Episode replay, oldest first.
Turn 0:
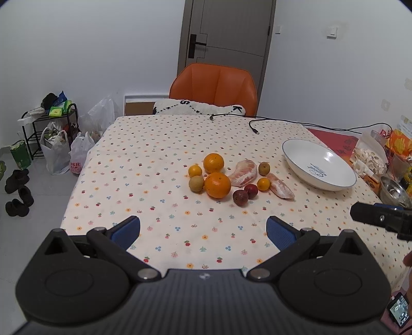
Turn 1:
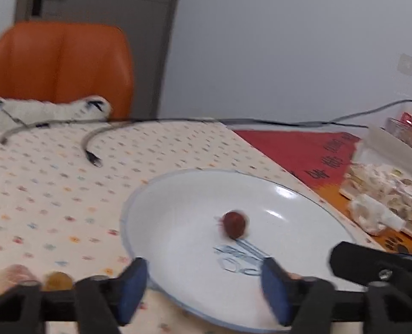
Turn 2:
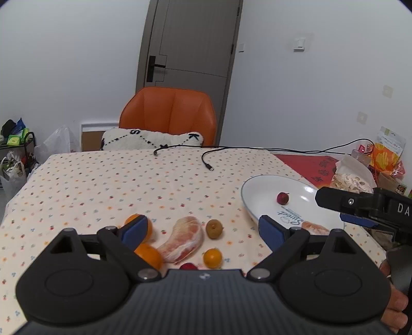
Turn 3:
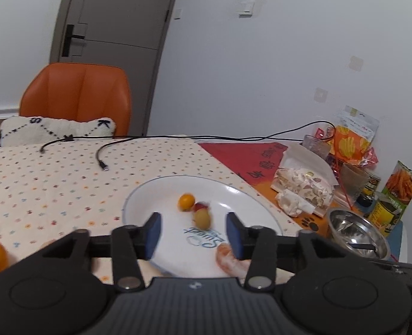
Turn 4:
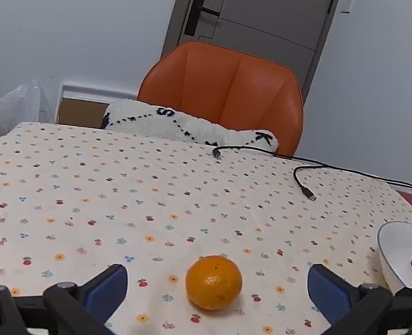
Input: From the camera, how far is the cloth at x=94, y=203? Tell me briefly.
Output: I'd estimate 0.29 m.
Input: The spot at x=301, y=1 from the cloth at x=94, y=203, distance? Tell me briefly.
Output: Straight line: 1.72 m.
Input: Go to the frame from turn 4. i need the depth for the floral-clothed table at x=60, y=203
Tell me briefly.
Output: The floral-clothed table at x=60, y=203 sits about 0.27 m away.
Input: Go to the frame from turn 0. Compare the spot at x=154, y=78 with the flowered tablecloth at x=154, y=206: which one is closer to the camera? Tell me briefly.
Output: The flowered tablecloth at x=154, y=206, it seems.
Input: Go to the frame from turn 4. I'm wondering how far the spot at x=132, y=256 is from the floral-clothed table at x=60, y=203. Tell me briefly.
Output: Approximately 0.09 m.
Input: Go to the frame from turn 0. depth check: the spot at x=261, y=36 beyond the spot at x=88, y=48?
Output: yes
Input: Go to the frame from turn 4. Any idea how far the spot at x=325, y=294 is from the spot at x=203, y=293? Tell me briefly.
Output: They're about 0.10 m apart.
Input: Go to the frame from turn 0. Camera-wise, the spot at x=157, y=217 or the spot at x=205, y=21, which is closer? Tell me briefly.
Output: The spot at x=157, y=217 is the nearer one.
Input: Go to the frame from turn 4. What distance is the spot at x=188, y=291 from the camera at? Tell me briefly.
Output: Depth: 0.20 m.
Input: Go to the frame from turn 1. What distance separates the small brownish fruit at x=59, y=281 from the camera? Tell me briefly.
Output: It's roughly 0.18 m from the lens.
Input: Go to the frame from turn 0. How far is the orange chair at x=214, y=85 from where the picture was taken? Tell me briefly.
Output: The orange chair at x=214, y=85 sits about 1.00 m away.
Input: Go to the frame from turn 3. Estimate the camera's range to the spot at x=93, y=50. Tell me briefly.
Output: About 1.28 m from the camera.
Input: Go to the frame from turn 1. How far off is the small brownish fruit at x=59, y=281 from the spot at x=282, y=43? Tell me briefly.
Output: Around 1.10 m.
